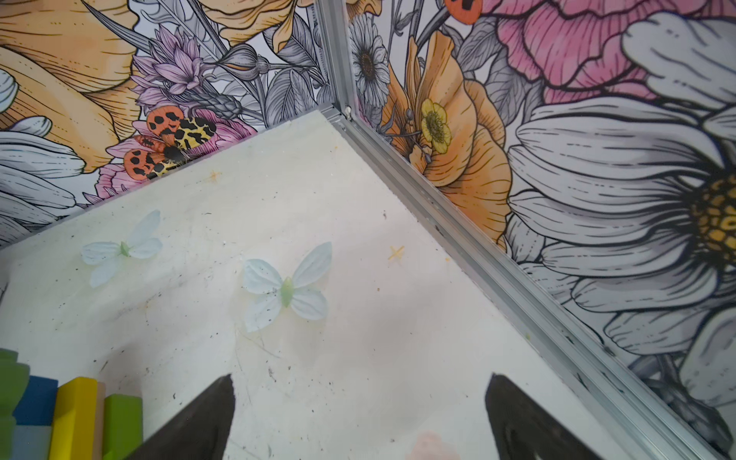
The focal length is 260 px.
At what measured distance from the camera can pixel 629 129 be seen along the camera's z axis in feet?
0.541

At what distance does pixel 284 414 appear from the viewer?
214 millimetres

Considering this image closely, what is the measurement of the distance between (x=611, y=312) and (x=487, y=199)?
0.149 meters

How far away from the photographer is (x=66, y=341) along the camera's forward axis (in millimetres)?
274

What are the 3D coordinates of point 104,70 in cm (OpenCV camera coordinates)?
(-33.0, -21.0, 33.3)

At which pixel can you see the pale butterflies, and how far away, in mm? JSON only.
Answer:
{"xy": [286, 288], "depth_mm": 277}

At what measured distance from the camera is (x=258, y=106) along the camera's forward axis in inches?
17.81

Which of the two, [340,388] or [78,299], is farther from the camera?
[78,299]

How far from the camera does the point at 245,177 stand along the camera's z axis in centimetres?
38.5

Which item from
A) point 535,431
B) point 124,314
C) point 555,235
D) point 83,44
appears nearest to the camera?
point 535,431

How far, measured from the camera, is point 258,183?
37.4cm

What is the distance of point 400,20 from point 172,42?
304mm

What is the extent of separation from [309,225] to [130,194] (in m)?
0.305

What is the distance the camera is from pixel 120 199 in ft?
1.286

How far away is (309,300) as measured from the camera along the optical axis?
0.266 meters

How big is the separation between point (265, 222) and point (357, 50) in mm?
299

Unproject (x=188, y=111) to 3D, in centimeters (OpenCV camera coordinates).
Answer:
(-27.2, -19.4, 40.6)

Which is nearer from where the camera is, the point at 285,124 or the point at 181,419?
the point at 181,419
